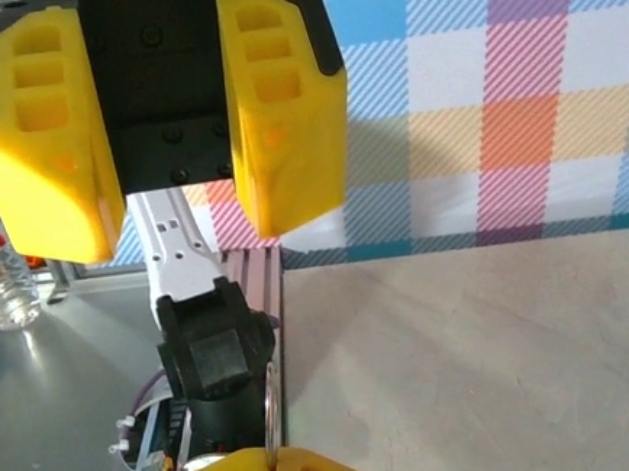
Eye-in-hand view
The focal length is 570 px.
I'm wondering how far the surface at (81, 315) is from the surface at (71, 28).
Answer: 61.9 cm.
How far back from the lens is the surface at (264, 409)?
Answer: 47.7 cm.
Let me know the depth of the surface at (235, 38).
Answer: 13.0 cm.
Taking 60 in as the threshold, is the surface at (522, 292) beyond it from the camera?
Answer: No.
